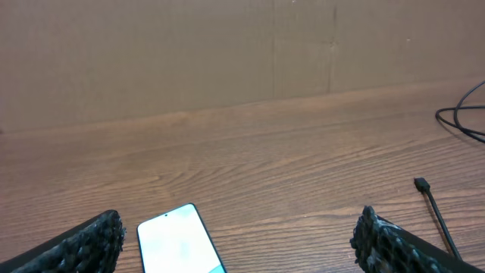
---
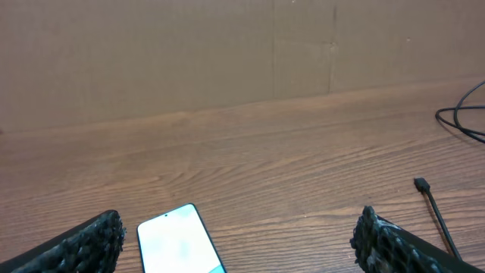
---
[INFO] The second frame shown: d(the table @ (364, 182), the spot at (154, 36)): 49.7 centimeters
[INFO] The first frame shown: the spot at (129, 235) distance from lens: 30.0 centimeters
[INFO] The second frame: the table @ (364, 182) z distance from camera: 34.7 centimeters
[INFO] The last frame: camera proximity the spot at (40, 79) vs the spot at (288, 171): the spot at (288, 171)
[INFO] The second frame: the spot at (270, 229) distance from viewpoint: 29.1 centimeters
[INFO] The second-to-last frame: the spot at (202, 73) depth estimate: 58.4 centimeters
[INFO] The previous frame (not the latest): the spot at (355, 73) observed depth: 62.9 centimeters
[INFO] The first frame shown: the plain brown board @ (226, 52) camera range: 56.9 centimeters
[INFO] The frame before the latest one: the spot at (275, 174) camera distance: 37.7 centimeters
